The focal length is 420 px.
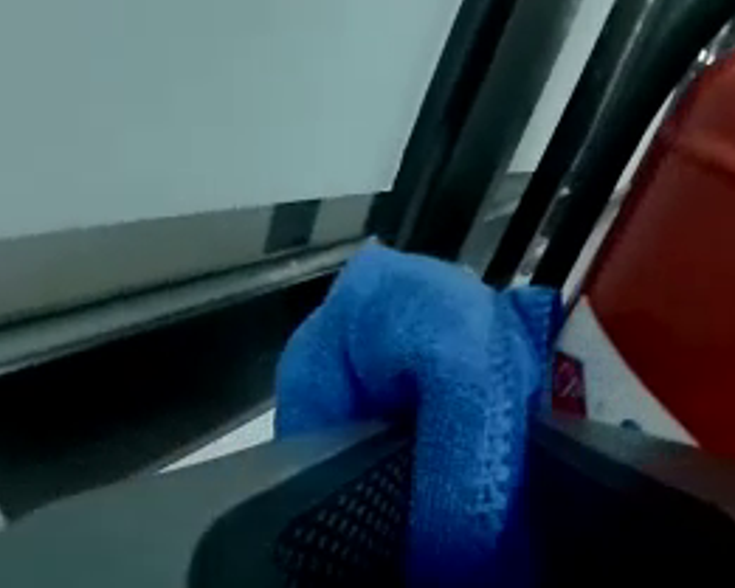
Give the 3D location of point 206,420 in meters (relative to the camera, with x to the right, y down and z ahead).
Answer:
(-0.127, 0.100, 0.342)

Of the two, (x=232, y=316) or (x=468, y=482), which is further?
(x=232, y=316)

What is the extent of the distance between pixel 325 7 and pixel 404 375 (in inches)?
8.42

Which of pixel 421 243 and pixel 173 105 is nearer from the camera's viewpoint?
pixel 173 105

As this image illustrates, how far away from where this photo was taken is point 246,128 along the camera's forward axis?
23.1cm

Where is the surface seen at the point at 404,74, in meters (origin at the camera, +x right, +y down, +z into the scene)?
(0.021, -0.161, 0.288)

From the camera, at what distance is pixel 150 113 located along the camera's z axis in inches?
7.38

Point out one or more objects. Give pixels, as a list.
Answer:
- blue cloth (415,355)

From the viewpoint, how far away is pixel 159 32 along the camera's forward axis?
165 millimetres

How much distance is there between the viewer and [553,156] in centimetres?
47.9

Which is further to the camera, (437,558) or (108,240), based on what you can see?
(108,240)

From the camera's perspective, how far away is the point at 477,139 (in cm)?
29.0

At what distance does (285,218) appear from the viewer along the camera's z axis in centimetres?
30.1

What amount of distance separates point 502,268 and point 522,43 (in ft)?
1.207

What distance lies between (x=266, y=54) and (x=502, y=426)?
0.213 meters

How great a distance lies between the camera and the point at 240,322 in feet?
0.996

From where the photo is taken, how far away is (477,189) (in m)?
0.304

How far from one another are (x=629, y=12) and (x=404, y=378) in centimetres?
52.0
